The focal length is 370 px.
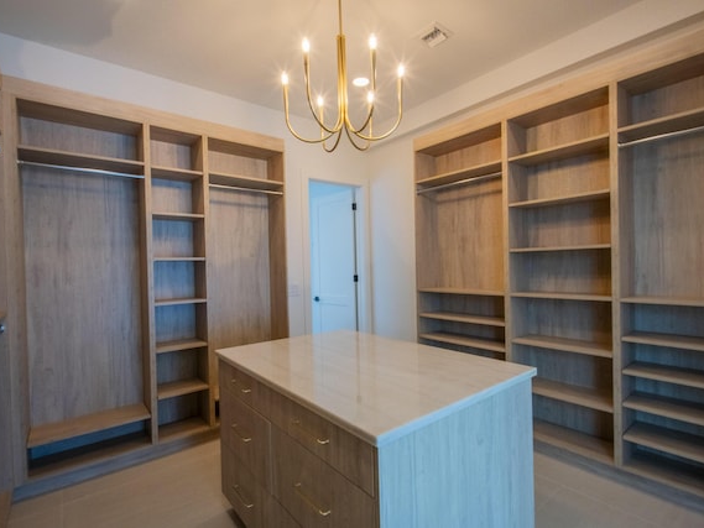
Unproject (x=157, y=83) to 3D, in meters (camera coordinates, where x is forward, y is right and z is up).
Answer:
(2.90, -1.56, 1.44)

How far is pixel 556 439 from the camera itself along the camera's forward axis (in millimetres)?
2551

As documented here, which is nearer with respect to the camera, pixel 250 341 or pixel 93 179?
pixel 93 179

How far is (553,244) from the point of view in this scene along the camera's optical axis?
2.76 meters

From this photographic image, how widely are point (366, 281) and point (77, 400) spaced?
2889 mm

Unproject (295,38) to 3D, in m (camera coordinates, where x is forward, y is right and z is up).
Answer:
(2.49, -0.39, 1.52)

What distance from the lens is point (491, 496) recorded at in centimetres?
133

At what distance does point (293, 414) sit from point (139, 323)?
6.63ft

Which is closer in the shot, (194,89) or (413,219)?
(194,89)

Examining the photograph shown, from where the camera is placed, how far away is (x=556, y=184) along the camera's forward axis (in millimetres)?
2750

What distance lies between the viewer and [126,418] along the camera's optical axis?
2.52m

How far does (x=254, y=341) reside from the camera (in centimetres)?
339

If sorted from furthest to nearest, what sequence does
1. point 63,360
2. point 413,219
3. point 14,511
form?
point 413,219 > point 63,360 > point 14,511

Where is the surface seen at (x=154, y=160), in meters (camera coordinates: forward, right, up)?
(2.87, -1.57, 0.82)

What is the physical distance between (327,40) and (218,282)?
2.09 meters

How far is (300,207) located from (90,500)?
9.00 ft

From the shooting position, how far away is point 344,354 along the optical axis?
187cm

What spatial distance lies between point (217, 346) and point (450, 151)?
272 cm

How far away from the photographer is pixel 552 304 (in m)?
2.80

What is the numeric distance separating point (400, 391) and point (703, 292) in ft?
6.58

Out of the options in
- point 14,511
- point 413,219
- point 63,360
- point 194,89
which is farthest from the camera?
point 413,219

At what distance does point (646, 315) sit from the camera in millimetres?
2357

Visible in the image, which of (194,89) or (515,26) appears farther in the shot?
(194,89)
